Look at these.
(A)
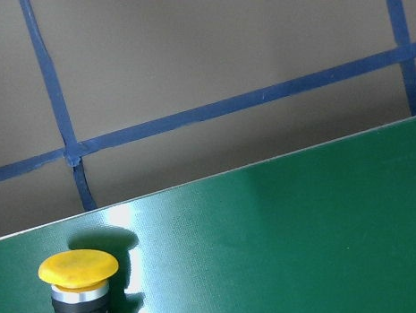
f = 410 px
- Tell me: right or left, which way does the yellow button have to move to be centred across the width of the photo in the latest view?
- Right
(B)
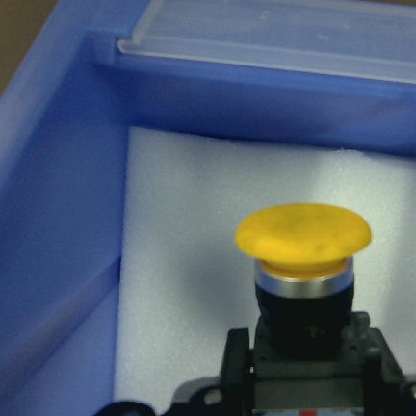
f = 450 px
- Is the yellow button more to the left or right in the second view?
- Right
